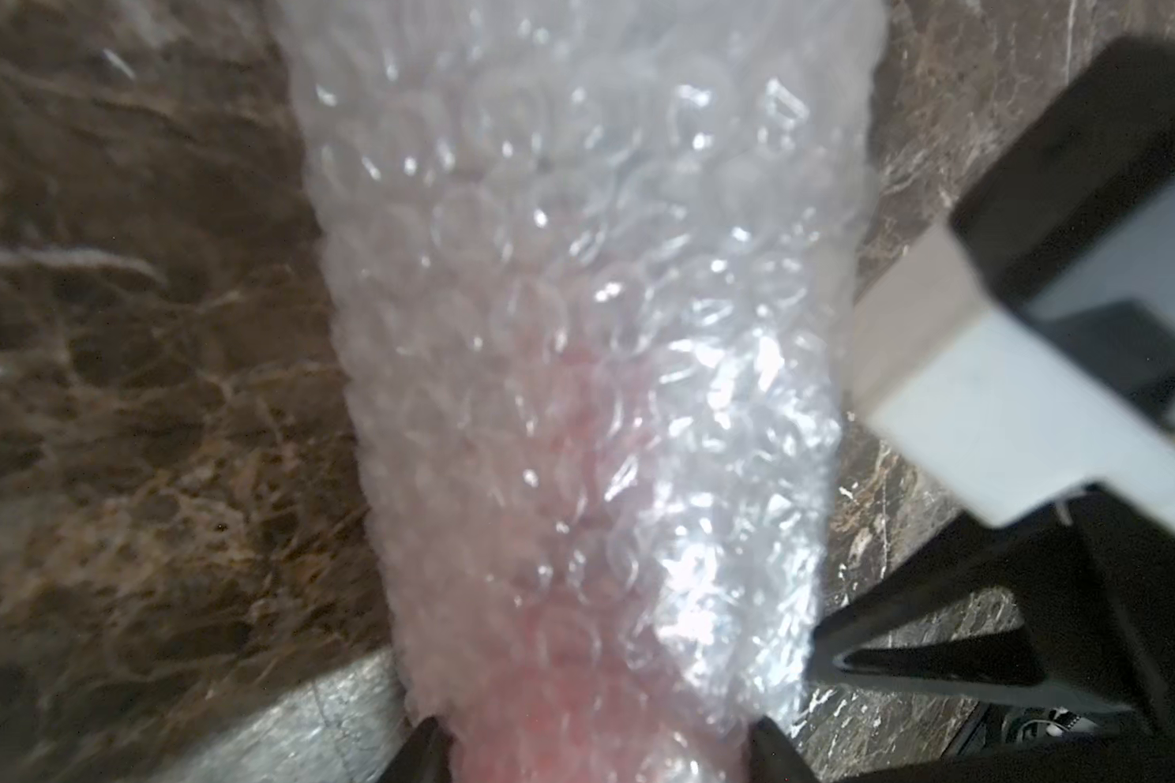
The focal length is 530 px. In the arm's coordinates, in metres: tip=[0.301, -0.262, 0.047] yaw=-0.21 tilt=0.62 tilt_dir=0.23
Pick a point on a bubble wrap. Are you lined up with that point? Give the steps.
Bubble wrap: at (587, 184)
Going straight down, the gripper lands at: (594, 745)
Offset right in the image ≈ -0.008 m
Offset up in the image ≈ 0.084 m
Image right, in the arm's axes = (cos(yaw), sin(yaw)) = (cos(-0.21), sin(-0.21)) = (0.978, -0.208)
Image up, in the arm's axes = (-sin(yaw), cos(yaw)) = (0.208, 0.978)
Move = offset right × image right + offset up × image up = -0.008 × (0.978, -0.208) + 0.084 × (0.208, 0.978) = (0.010, 0.084) m
Target = tip + move = (0.301, -0.262) + (0.010, 0.084) = (0.311, -0.178) m
Distance to move = √(0.010² + 0.084²) = 0.085 m
Lined up (within 0.02 m)? 0.085 ≥ 0.02, so no
